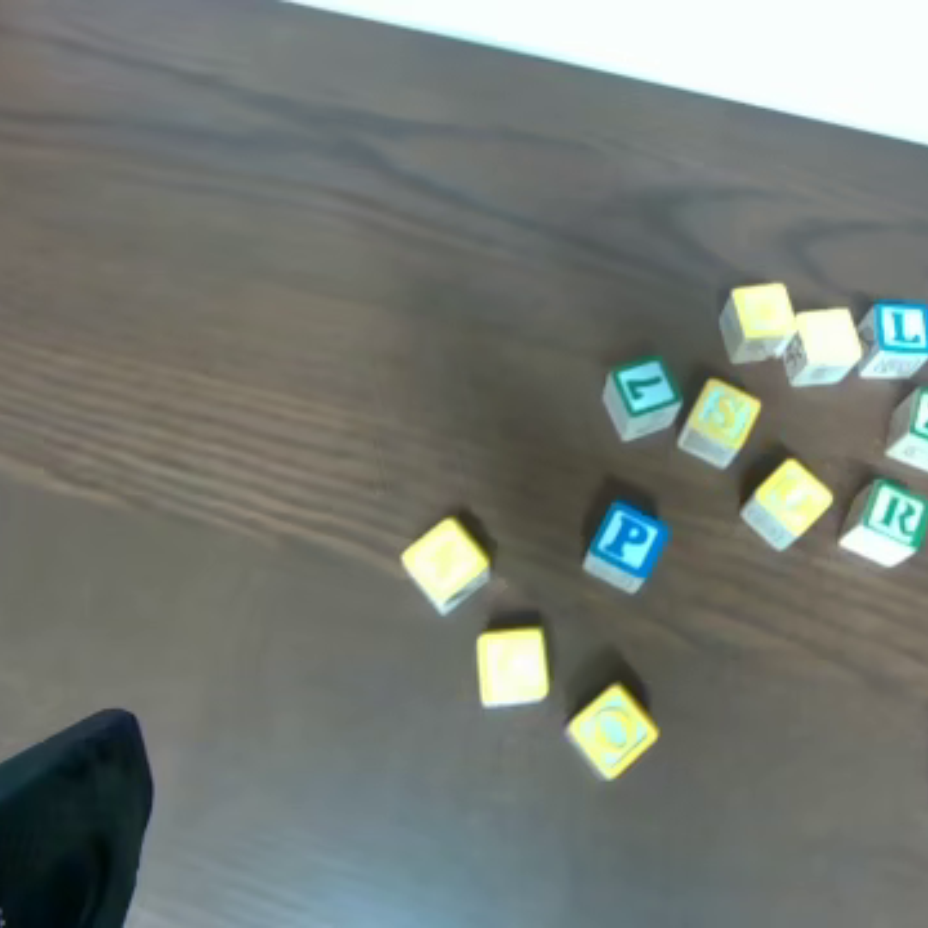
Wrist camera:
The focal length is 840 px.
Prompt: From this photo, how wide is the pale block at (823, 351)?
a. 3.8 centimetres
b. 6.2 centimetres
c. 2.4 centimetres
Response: a

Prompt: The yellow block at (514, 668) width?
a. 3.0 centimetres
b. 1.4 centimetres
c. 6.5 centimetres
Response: a

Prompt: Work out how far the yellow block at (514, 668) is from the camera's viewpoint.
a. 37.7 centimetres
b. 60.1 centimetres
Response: a

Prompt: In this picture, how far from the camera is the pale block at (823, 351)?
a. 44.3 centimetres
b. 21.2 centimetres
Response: a

